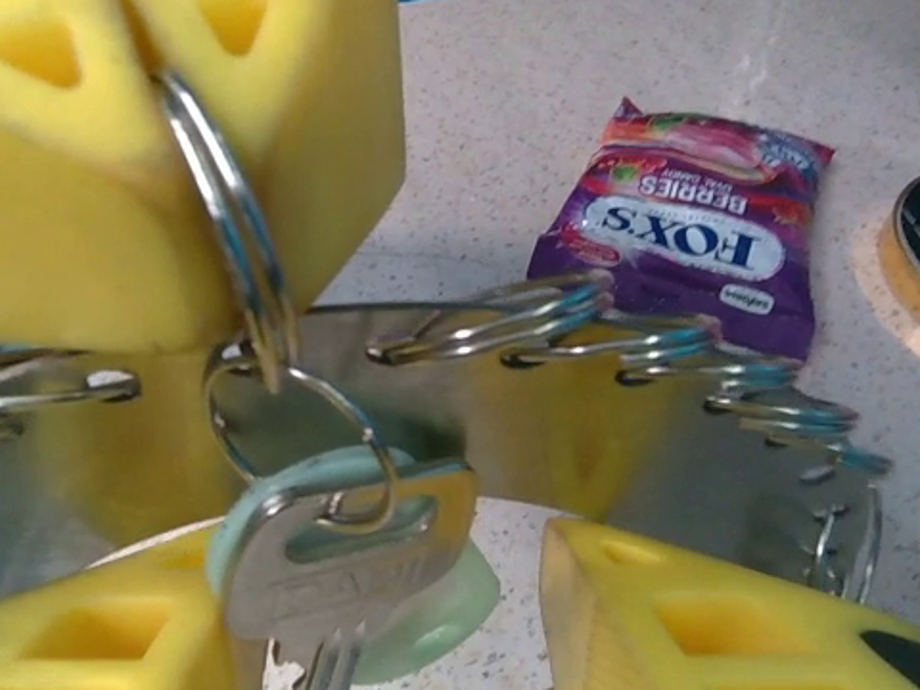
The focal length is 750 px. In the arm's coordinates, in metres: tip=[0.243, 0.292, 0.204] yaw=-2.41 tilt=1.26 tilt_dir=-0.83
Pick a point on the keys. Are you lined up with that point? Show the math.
Keys: at (336, 568)
Spot straight below the gripper: (407, 556)
Gap right in the picture ≈ -0.007 m
Gap up in the picture ≈ -0.007 m
Picture right, in the arm's axes = (cos(yaw), sin(yaw)) = (cos(-2.41), sin(-2.41)) = (-0.744, -0.668)
Picture up, in the arm's axes = (-sin(yaw), cos(yaw)) = (0.668, -0.744)
Move = gap right × picture right + gap up × picture up = -0.007 × (-0.744, -0.668) + (-0.007) × (0.668, -0.744) = (0.001, 0.010) m
New position = tip + move = (0.243, 0.292) + (0.001, 0.010) = (0.244, 0.302) m
Distance to move = √(0.001² + 0.010²) = 0.010 m
Lined up (within 0.02 m)? 0.010 < 0.02, so yes
